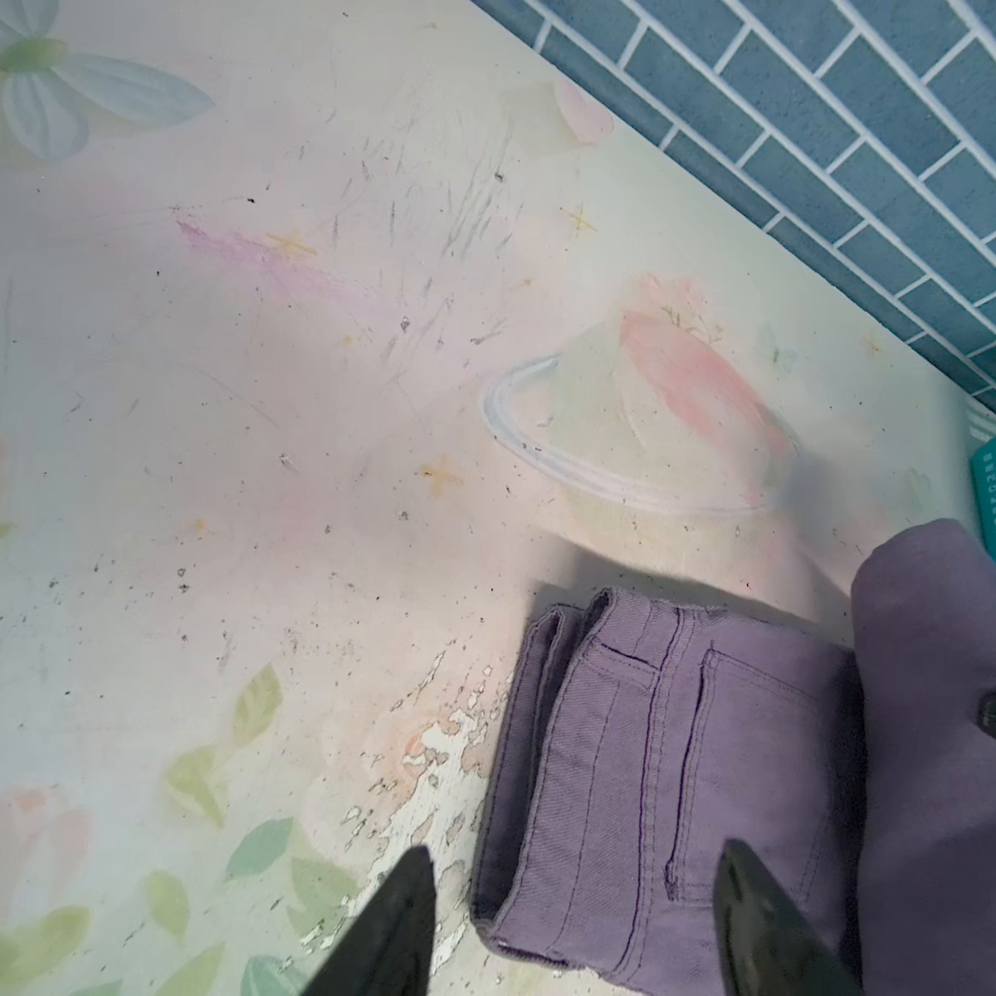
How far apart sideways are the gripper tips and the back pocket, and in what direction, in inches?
4 in right

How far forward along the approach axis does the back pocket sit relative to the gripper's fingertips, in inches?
6 in

